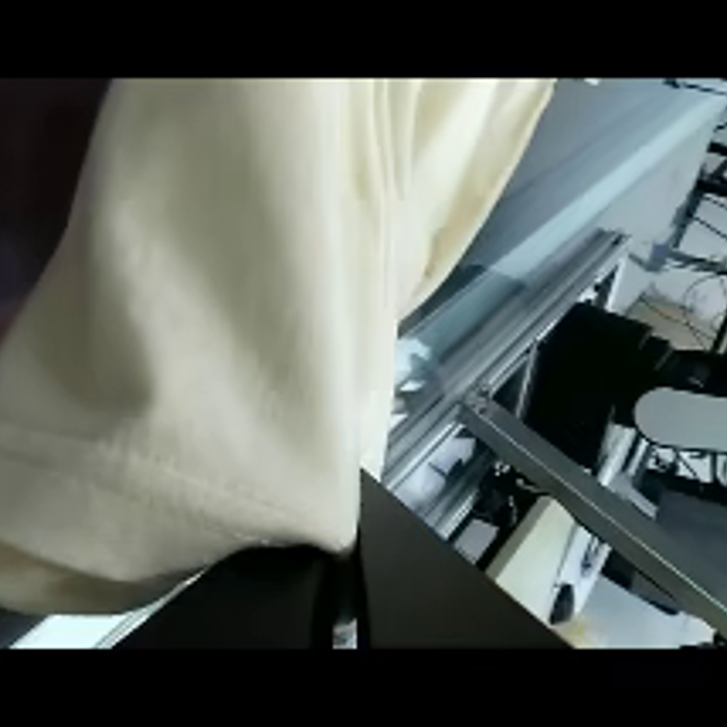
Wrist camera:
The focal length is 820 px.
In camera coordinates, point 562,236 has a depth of 68.5 cm.
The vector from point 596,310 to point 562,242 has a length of 7.8 cm.
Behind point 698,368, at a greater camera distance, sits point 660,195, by 29.3 cm.
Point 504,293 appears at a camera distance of 62.6 cm.
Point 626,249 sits 85.8 cm from the camera.
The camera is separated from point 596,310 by 73.7 cm.
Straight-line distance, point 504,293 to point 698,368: 18.5 cm.
